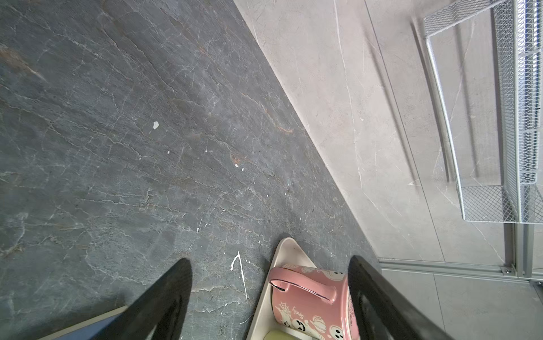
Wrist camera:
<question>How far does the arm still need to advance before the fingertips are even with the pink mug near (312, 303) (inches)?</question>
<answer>3.7 inches</answer>
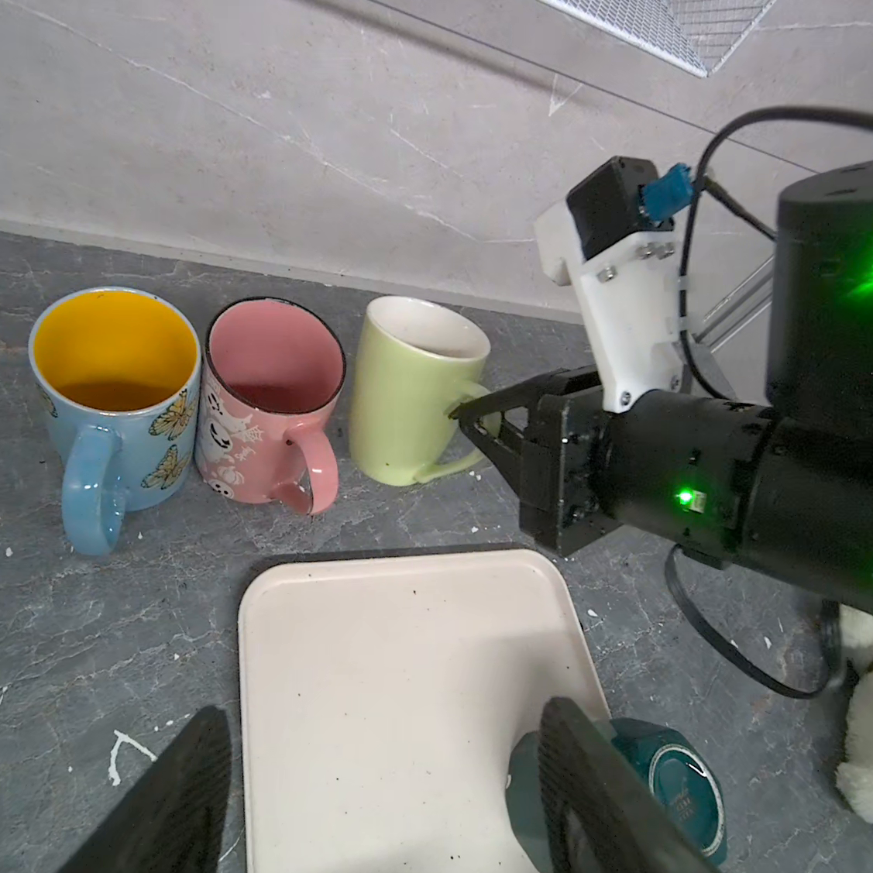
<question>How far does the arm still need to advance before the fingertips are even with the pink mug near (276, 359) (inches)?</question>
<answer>11.5 inches</answer>
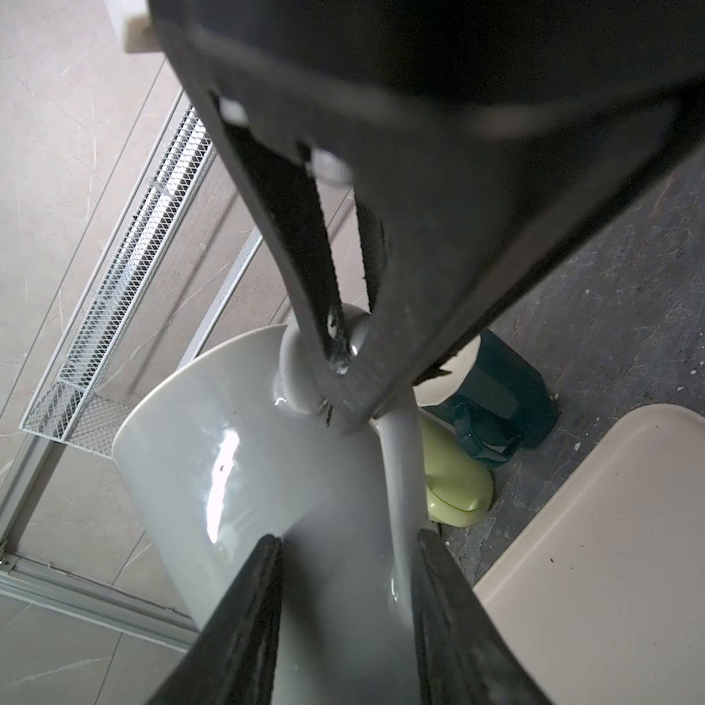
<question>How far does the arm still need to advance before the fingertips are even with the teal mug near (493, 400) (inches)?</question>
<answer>8.3 inches</answer>
